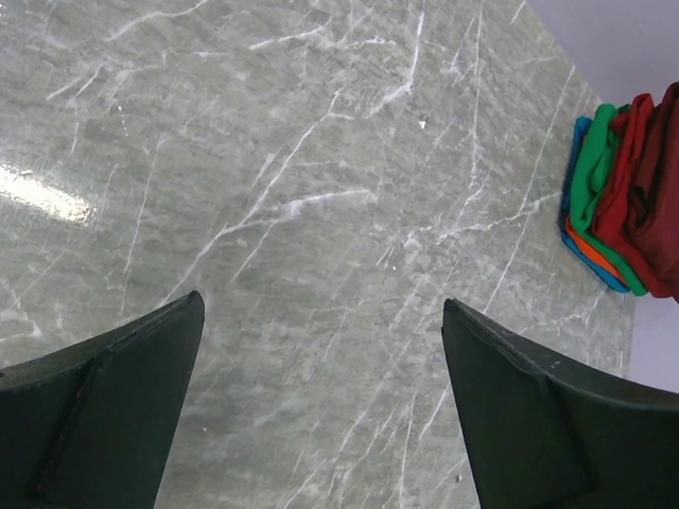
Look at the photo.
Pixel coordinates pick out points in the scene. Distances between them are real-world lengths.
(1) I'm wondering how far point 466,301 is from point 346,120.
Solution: 0.240 m
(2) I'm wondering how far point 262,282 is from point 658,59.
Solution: 0.687 m
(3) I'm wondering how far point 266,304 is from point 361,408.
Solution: 0.135 m
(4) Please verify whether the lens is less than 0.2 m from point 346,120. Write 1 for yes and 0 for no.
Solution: 0
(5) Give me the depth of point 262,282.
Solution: 0.324 m
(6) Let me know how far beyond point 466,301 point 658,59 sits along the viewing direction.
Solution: 0.146 m
